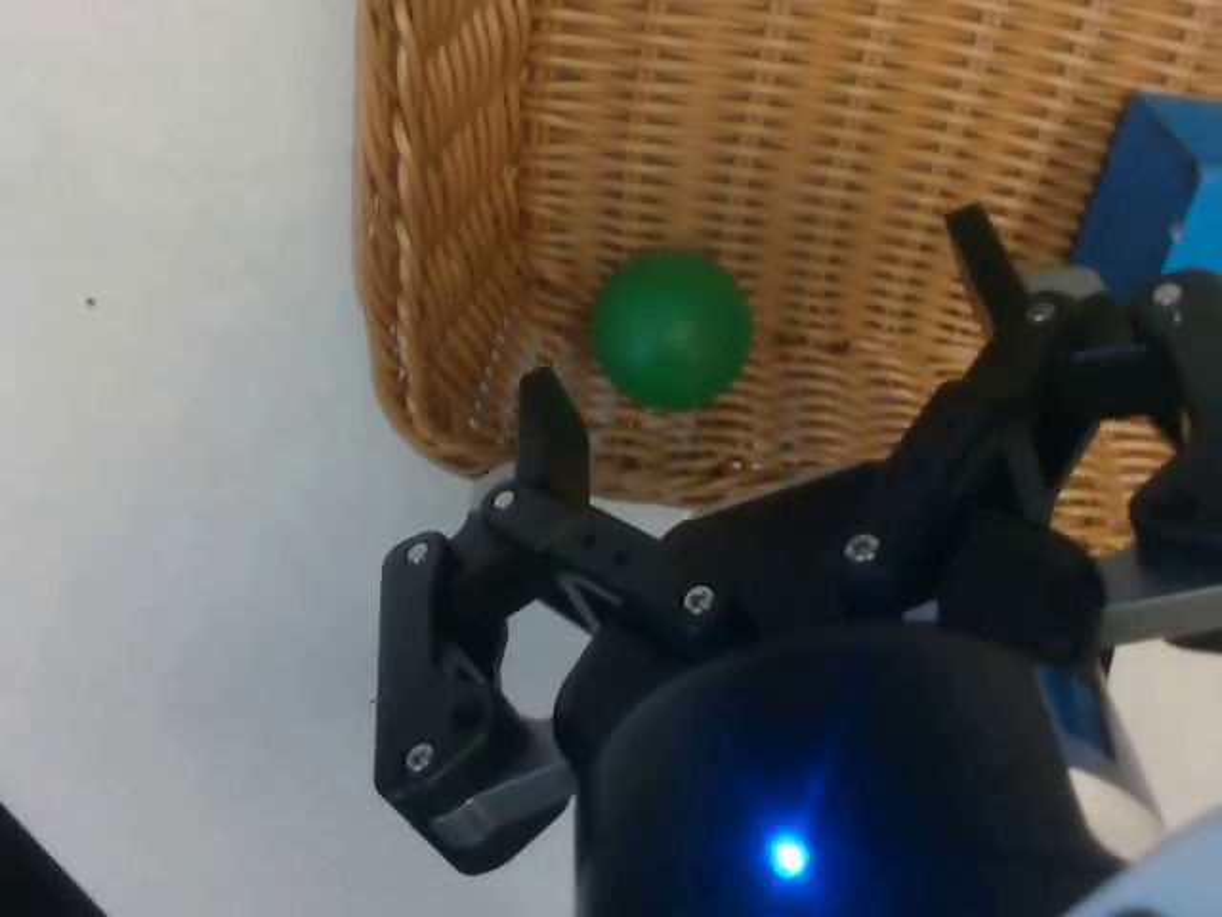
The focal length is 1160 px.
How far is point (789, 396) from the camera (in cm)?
33.0
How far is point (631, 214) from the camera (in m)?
0.317
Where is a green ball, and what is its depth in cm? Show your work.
Position in the image: (671, 331)
Edges: (614, 271), (730, 387)
Apparent span = √((730 − 614)² + (387 − 271)²) = 164 px
True span ≈ 4.5 cm
Distance = focal length × true span ÷ apparent span = 1160 × 4.5 ÷ 164 = 31.8 cm
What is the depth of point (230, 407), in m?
0.376
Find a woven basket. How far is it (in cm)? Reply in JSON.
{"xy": [428, 230], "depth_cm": 27.7}
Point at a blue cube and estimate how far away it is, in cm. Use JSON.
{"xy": [1158, 174], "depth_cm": 27.2}
